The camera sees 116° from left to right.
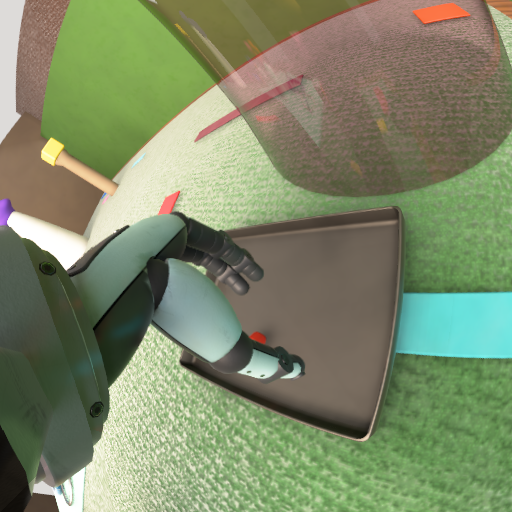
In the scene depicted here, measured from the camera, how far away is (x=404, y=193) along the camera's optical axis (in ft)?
0.73

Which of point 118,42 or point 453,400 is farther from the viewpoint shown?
point 118,42

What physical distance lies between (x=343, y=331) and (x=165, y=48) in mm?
1811

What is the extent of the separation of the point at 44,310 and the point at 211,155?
2.025 ft

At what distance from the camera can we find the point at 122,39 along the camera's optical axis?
107.6cm

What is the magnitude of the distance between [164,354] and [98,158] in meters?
3.16

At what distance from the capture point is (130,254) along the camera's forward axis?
0.229 feet

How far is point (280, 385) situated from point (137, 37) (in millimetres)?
1921

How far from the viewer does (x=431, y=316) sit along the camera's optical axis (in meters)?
0.16

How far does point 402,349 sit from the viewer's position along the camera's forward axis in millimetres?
164

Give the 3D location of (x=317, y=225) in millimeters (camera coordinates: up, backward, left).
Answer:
(32, -260, -65)

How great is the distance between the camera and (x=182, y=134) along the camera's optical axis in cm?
91.9

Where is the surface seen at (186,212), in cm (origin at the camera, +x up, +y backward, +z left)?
(9.5, -53.1, 15.1)

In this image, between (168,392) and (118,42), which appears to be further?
(118,42)

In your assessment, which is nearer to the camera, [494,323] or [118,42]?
[494,323]

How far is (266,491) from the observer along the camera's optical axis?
0.17 meters

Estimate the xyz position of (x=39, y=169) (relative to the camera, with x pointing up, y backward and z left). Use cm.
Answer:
(110.0, -225.2, 275.2)

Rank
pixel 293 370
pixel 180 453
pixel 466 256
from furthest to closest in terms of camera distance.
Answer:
pixel 180 453, pixel 466 256, pixel 293 370

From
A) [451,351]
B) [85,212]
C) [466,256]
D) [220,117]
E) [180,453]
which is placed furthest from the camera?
[85,212]

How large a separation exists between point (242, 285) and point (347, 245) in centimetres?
12.0

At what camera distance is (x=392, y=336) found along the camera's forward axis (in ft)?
0.51

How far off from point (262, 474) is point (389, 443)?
130 millimetres

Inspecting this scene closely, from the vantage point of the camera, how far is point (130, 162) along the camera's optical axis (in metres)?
1.72
